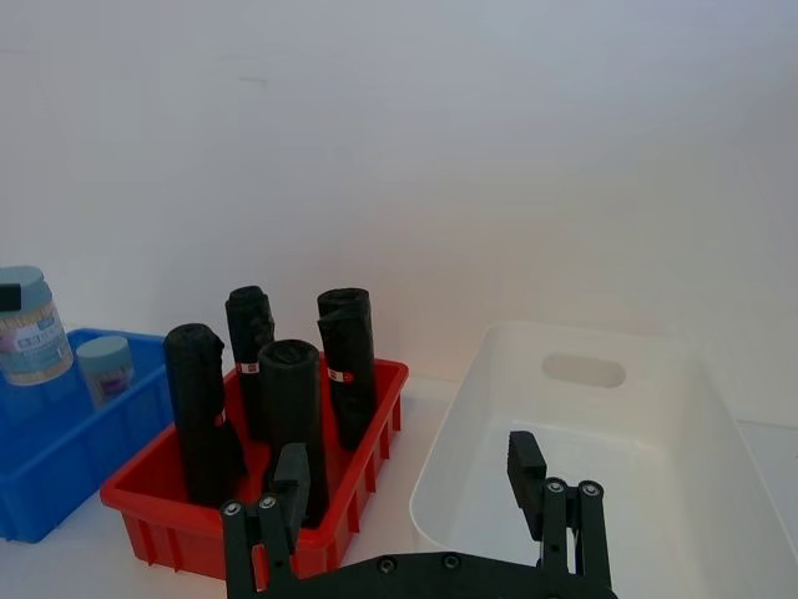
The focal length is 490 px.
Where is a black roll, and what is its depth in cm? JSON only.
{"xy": [344, 308], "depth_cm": 42.8}
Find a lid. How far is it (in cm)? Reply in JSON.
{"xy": [104, 355], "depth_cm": 51.1}
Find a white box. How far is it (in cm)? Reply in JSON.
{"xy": [625, 412], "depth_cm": 48.5}
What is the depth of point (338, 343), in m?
0.438
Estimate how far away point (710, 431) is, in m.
0.379
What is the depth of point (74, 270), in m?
0.725
